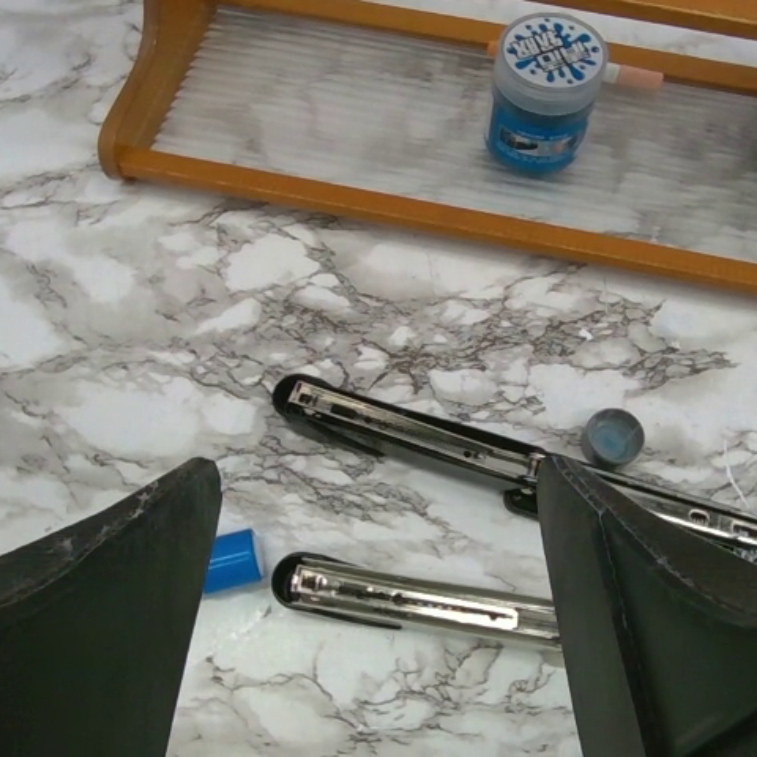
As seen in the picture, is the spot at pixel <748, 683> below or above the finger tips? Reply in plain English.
The spot at pixel <748, 683> appears below the finger tips in the picture.

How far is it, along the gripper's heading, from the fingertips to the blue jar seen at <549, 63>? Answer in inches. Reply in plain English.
For the fingertips to be even with the blue jar seen at <549, 63>, the arm must advance 12.2 in.

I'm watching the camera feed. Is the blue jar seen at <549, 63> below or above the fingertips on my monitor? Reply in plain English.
In the camera image, the blue jar seen at <549, 63> is above the fingertips.

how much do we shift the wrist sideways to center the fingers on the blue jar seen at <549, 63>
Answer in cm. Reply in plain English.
The left/right gap between the gripper fingers and the blue jar seen at <549, 63> measures 8.7 cm to the right.

